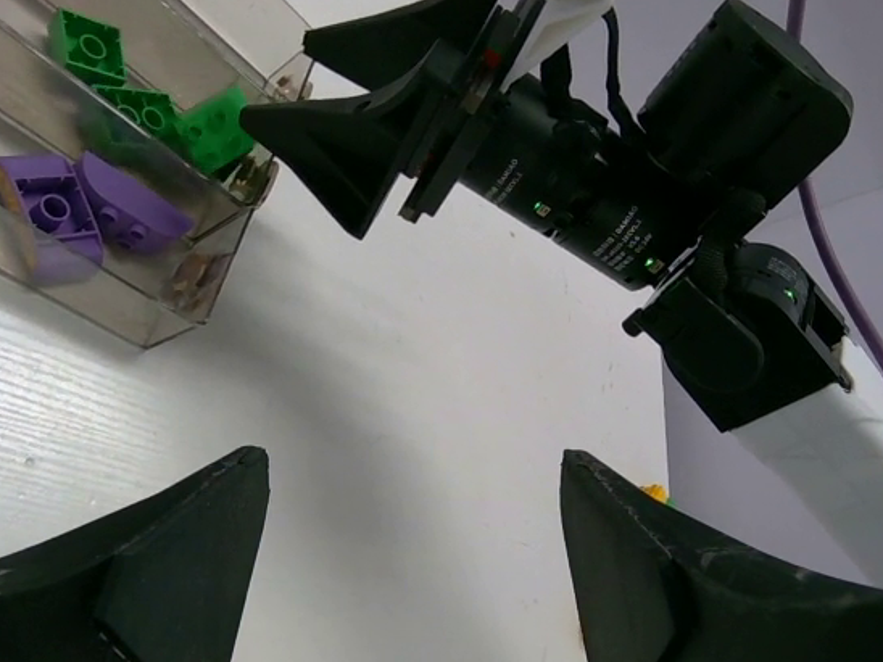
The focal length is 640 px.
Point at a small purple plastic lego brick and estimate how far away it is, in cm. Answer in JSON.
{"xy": [136, 216], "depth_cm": 33.4}
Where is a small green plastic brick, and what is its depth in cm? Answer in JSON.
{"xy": [86, 45], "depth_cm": 34.4}
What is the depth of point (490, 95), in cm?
24.0
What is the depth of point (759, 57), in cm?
22.4
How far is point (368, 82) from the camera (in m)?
0.333
